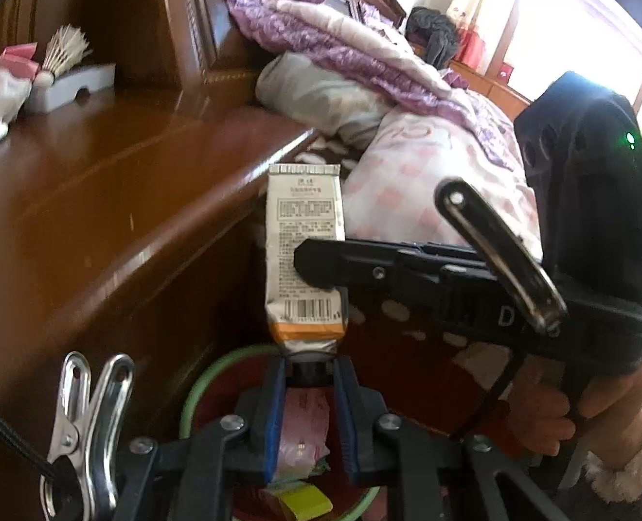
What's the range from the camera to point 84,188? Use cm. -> 11.4 cm, roughly.
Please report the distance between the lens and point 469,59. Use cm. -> About 190.2 cm.
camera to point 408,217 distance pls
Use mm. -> Somewhere near 220 mm.
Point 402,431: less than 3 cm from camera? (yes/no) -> No.
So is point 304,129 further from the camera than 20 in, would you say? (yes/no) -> No.
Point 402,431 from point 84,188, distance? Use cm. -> They're about 17.3 cm apart.
